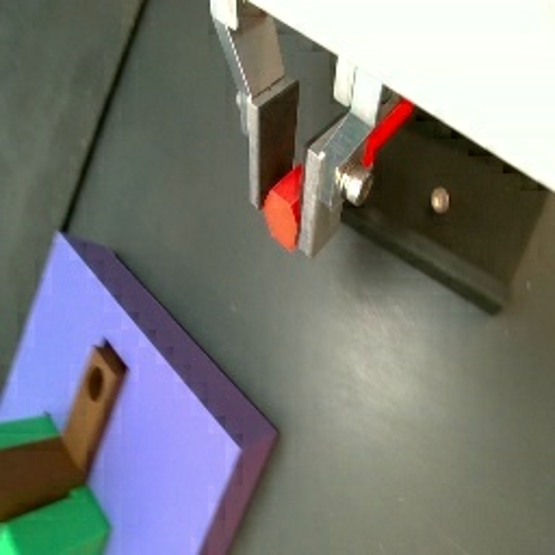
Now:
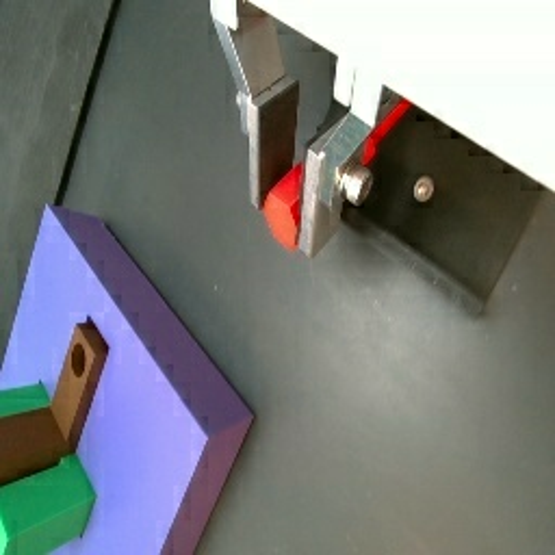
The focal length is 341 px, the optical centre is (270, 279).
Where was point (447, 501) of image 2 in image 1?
[479, 498]
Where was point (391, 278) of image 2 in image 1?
[411, 285]
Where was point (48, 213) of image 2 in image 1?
[59, 238]
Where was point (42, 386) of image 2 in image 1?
[49, 417]
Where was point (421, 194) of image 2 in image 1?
[438, 205]
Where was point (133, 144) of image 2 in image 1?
[144, 174]
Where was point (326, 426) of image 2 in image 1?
[352, 435]
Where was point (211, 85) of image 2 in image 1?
[225, 117]
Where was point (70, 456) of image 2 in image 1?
[83, 487]
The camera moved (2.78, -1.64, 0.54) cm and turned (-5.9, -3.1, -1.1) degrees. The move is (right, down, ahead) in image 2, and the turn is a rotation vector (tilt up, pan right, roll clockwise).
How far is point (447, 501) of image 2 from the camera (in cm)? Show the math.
Same point in image 1: (479, 498)
Lens distortion: small, but non-square pixels can throw off triangulation
Depth by eye ~ 18.0 cm
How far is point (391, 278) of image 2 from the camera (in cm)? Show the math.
Same point in image 1: (411, 285)
Lens distortion: small
Corrected for the turn = (411, 285) rotated by (5.9, 3.1, 1.1) degrees = (434, 252)
Disparity in x = 434 - 391 = 43 px
Pixels from centre = 434 - 270 = 164 px
Depth = (focal length * move right - pixels from centre * move ahead) / disparity = (341 * 2.78 - 164 * 0.54) / 43 = (947.98 - 88.56) / 43 = 859.42 / 43 = 20.0 cm
